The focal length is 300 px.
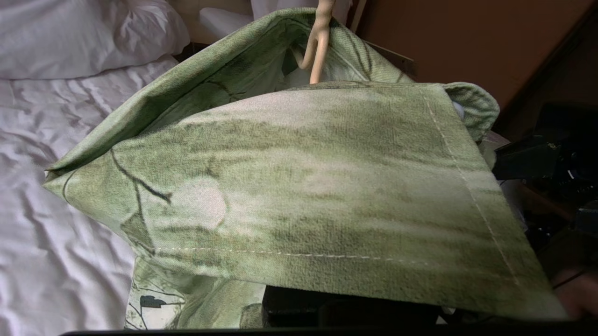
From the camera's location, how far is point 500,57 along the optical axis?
2.046 m

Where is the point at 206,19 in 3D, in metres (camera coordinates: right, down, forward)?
(-0.568, -0.930, 1.824)

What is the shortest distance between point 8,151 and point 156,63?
1.808 feet

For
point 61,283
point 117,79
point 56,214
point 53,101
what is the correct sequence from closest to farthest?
point 61,283 → point 56,214 → point 53,101 → point 117,79

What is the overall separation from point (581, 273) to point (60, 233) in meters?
1.396

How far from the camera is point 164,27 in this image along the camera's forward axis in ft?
3.176

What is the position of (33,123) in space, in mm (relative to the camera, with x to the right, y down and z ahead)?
(-515, -93, 575)

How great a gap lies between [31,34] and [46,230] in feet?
1.588

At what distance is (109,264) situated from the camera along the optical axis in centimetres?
42.1

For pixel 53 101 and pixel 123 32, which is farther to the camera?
pixel 123 32

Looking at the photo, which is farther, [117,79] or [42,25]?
[117,79]

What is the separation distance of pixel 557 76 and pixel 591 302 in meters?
1.718

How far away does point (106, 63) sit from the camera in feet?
2.566

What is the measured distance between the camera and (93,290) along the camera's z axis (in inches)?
15.25

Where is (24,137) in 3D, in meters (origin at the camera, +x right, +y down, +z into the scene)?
(-0.503, -0.063, 0.545)

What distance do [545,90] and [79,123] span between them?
2715 millimetres

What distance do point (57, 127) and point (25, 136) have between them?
5.2 cm

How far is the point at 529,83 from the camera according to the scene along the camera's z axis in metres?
2.144

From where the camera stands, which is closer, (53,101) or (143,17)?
(53,101)

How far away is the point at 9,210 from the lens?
427 mm

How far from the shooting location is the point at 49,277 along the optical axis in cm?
38.1

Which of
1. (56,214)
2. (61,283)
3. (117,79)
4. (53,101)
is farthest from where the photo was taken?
(117,79)

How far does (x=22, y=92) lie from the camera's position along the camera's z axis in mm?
633
